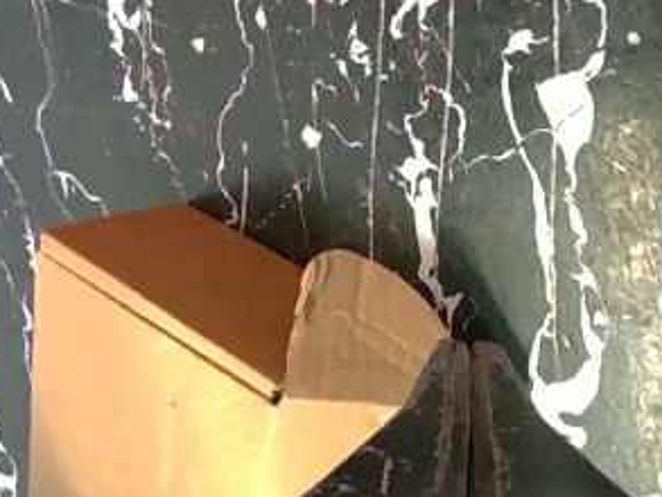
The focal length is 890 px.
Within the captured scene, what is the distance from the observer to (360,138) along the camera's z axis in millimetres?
244

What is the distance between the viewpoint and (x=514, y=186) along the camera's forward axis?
21.7cm

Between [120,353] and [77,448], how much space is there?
0.143 ft

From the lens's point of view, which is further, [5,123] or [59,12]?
[5,123]

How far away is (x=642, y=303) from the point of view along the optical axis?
0.662 ft

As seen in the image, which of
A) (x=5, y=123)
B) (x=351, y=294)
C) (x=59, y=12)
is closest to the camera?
(x=351, y=294)

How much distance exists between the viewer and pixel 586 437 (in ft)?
0.72

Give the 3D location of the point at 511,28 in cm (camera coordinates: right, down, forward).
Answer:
(4.3, -5.3, 20.8)

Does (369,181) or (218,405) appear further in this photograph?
(369,181)

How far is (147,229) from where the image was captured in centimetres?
27.2

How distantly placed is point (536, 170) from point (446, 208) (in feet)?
0.10

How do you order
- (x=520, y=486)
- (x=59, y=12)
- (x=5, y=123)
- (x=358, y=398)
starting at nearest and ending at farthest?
(x=520, y=486) < (x=358, y=398) < (x=59, y=12) < (x=5, y=123)

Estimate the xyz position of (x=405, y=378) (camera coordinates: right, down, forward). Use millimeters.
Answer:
(19, 32, 220)

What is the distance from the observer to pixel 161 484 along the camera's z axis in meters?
0.25

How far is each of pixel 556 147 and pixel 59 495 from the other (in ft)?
0.61

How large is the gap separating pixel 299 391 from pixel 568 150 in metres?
0.09

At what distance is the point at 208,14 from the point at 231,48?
0.01m

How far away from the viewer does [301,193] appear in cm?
26.3

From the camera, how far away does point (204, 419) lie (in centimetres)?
22.9

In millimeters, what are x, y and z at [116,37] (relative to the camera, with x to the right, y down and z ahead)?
(-67, -67, 298)

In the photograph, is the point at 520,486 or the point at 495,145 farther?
the point at 495,145

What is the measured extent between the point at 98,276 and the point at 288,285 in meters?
0.05

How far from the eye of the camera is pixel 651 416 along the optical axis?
0.21 m
